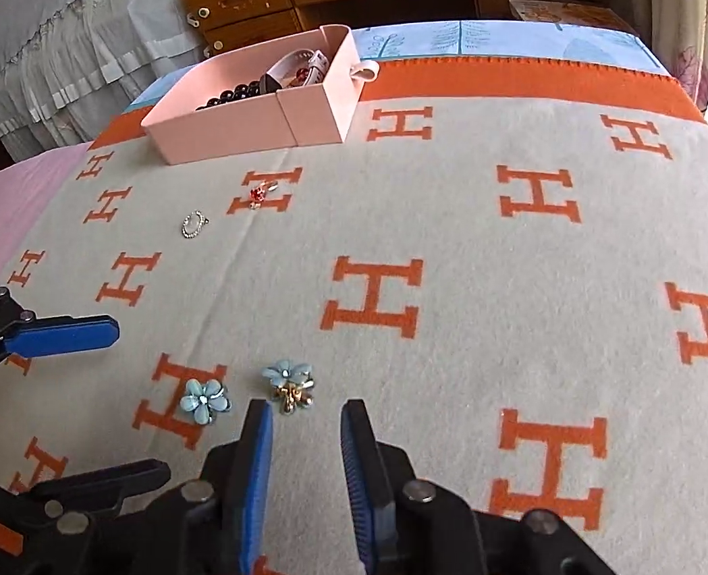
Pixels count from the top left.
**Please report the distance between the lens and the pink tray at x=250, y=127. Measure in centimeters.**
about 28.4 cm

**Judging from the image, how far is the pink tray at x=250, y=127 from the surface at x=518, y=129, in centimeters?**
about 19.1 cm

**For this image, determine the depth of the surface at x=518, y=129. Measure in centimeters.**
about 25.1 cm

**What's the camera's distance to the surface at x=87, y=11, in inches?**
about 38.4 in

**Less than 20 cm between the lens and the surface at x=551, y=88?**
no

